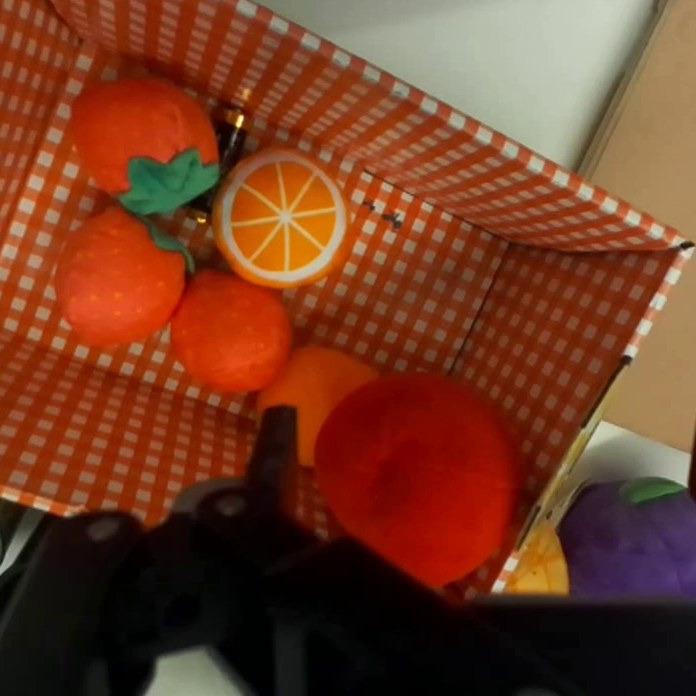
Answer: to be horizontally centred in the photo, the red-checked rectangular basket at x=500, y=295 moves left.
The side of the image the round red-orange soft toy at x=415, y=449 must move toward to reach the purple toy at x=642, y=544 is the right.
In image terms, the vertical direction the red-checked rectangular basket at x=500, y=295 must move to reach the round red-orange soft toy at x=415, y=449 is down.
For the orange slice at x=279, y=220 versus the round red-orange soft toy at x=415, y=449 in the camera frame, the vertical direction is up.
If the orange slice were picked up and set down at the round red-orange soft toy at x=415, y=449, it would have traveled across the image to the right.
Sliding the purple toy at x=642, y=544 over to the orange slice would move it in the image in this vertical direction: up.
